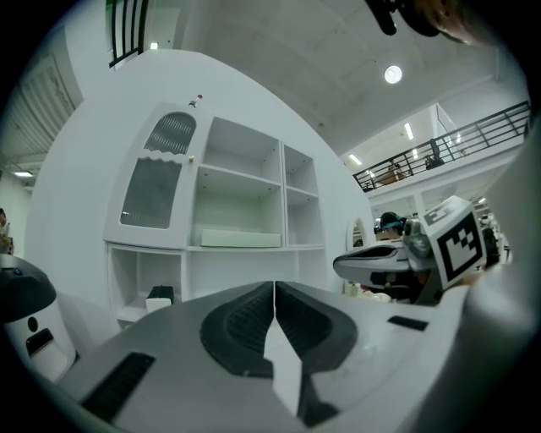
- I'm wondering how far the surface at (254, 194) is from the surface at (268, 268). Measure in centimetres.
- 46.5 cm.
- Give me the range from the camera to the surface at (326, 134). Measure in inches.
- 144.0 in.
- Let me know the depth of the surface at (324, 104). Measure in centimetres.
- 270.5 cm.
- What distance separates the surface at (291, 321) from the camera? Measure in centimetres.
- 8.0 cm.
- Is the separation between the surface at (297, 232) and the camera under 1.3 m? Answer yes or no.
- Yes.
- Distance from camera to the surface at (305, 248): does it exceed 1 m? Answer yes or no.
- No.
